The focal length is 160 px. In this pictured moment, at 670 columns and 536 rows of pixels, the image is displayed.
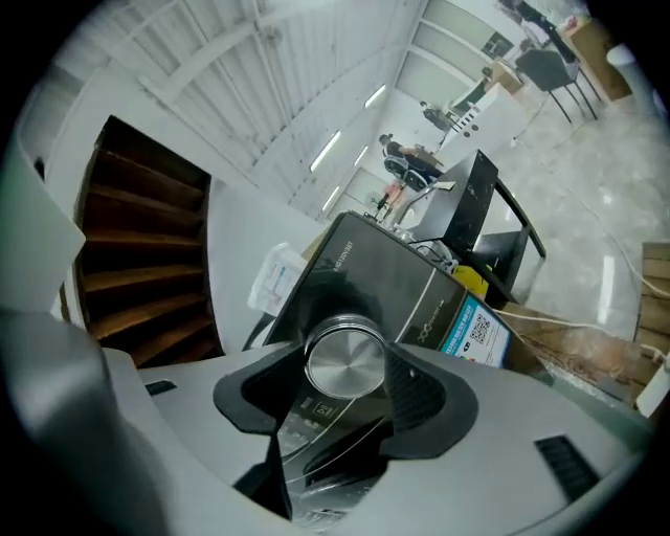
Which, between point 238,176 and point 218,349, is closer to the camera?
point 218,349

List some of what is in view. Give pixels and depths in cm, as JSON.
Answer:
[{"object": "dial", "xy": [345, 361], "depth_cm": 11.1}, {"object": "blue label", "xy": [476, 334], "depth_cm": 12.0}]

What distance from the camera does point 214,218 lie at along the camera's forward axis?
4.580 ft

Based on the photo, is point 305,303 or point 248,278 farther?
point 248,278

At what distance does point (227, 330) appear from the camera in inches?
57.18

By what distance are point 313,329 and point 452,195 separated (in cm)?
76.2

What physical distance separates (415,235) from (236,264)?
5.382 feet

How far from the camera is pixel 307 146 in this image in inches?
112.83

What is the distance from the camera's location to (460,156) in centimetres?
200.0

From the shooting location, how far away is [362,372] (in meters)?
0.112

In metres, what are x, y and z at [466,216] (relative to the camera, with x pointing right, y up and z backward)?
(0.472, 0.190, -0.489)

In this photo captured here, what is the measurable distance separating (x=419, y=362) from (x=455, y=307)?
79 mm

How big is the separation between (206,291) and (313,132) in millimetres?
3434

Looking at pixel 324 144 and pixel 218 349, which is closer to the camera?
pixel 218 349

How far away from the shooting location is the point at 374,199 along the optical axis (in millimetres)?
6109

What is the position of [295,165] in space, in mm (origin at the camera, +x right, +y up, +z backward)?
(-993, 2200, -3041)

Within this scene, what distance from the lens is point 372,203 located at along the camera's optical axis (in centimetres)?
616.9

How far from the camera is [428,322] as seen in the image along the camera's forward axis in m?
0.118
